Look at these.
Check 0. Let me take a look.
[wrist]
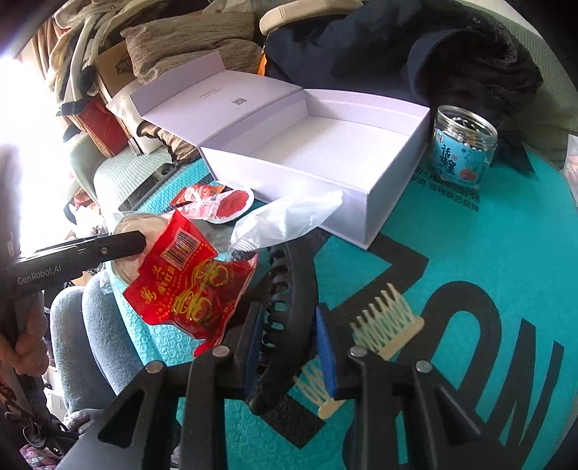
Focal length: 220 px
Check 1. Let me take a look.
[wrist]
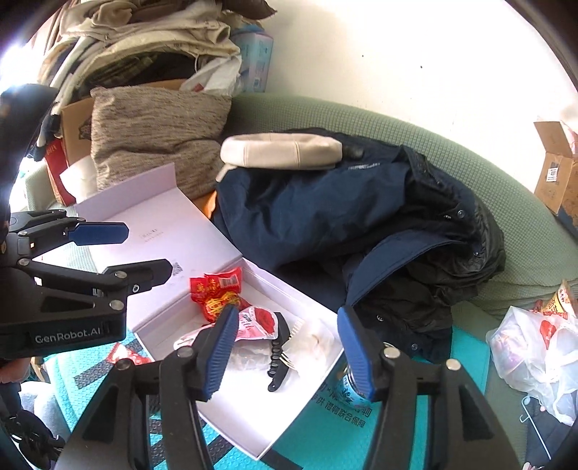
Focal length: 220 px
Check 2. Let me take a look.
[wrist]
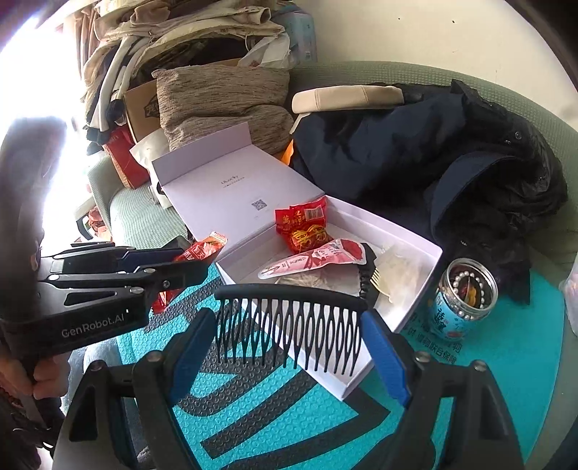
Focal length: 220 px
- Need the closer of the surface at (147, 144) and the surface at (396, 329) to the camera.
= surface at (396, 329)
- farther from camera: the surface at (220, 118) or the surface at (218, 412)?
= surface at (220, 118)
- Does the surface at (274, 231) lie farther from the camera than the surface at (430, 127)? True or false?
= True.
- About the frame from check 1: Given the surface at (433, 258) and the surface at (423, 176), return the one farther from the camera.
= surface at (433, 258)
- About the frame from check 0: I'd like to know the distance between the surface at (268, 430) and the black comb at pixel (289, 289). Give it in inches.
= 3.9
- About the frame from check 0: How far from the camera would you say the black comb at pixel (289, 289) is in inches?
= 5.0
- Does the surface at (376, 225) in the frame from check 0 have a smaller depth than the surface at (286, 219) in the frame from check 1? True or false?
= True.
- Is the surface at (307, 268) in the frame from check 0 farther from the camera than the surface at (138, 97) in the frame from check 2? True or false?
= False.
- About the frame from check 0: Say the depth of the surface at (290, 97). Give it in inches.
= 12.0
